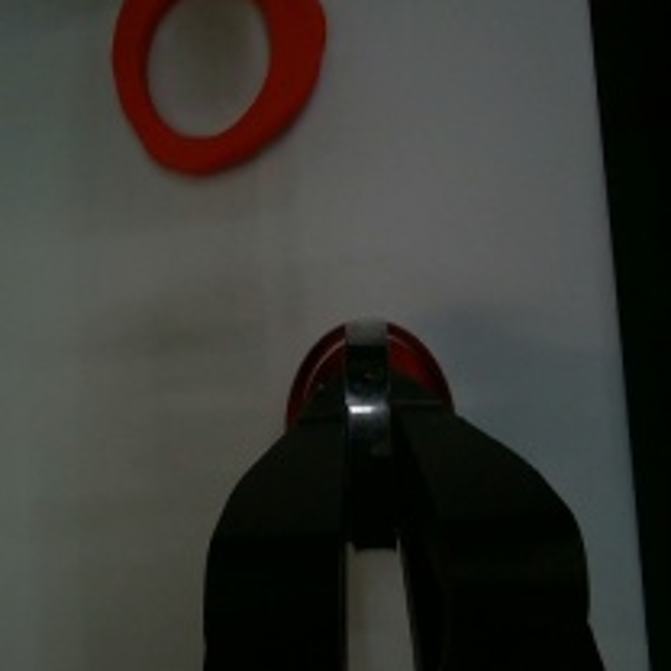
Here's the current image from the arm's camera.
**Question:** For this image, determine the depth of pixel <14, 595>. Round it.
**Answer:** 20 cm

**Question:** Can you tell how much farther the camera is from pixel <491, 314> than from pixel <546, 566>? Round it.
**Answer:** 11 cm

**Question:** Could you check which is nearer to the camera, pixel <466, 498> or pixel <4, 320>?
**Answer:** Pixel <466, 498>

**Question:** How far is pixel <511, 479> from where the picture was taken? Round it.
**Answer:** 8 cm

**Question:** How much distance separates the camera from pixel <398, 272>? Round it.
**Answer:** 19 cm

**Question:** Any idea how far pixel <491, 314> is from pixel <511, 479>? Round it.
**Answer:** 11 cm

